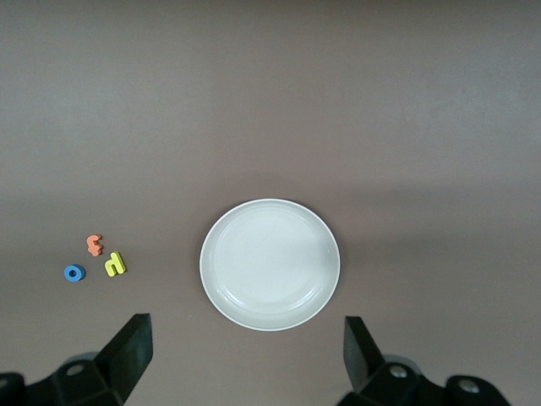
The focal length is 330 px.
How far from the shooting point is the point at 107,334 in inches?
19.80

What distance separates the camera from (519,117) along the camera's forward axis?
0.452 meters

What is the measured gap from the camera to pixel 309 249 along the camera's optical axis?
477mm

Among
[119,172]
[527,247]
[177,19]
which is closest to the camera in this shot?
[177,19]

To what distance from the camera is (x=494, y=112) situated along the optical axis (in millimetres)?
450

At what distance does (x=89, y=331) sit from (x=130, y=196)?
0.226 meters

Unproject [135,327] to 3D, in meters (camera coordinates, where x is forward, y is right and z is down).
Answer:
(0.131, -0.055, 0.050)

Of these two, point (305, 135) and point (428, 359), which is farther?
point (428, 359)

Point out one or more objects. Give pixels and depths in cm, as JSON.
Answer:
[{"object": "beige plate", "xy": [269, 265], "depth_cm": 48.1}]

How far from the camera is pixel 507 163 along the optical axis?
1.522 ft

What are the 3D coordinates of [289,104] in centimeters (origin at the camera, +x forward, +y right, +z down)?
(44.3, 2.3, -13.5)

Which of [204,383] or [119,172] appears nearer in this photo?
[119,172]

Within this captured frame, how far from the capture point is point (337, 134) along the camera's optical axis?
452 mm

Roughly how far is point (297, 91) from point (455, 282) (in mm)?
370

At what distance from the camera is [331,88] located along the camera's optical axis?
440 mm

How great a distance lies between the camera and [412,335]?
1.675 feet

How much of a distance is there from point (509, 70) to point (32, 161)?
667mm

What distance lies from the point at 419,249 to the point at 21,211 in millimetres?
582
